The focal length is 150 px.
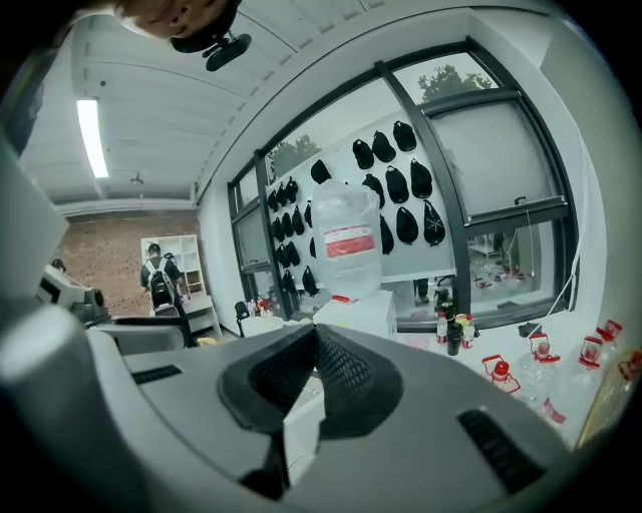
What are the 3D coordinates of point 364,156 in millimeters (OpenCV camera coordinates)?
(328, -719, 1003)

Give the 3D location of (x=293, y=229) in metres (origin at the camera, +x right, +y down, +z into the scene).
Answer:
(-0.283, -0.234, 1.538)

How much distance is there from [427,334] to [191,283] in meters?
3.426

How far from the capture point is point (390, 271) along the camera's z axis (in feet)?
3.460

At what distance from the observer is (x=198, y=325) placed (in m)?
2.270

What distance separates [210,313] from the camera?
7.749 ft

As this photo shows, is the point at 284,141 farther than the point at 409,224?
Yes

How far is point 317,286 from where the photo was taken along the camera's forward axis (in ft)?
4.786

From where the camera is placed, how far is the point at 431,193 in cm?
80.9

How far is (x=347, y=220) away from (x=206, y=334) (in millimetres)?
3330

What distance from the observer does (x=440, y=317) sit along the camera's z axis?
2.336 ft

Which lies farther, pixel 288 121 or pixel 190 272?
pixel 190 272

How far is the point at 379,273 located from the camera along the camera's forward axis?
583 millimetres

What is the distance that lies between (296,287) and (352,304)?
1.117 meters

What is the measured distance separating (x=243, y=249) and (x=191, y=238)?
1.291 m

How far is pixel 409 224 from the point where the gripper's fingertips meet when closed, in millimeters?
1008

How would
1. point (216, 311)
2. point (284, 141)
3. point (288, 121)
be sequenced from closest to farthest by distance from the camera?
point (288, 121) < point (284, 141) < point (216, 311)

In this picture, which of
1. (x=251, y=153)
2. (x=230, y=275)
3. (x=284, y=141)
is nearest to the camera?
(x=284, y=141)

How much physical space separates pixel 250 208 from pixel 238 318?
1.535 meters

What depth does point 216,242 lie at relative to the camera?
209.1 centimetres

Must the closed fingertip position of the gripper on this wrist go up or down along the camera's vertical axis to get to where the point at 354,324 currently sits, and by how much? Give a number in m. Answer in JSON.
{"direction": "down", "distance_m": 0.205}

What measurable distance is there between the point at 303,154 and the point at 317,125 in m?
0.329

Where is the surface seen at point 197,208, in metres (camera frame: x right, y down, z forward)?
(-2.617, -0.926, 2.622)

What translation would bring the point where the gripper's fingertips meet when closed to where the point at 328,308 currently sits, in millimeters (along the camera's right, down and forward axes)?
(40, 185, 518)

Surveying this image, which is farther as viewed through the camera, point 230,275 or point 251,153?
point 230,275

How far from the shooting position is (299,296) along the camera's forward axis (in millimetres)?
1692

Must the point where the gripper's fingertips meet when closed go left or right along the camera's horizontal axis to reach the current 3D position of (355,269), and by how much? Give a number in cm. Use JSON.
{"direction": "right", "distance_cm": 13.7}
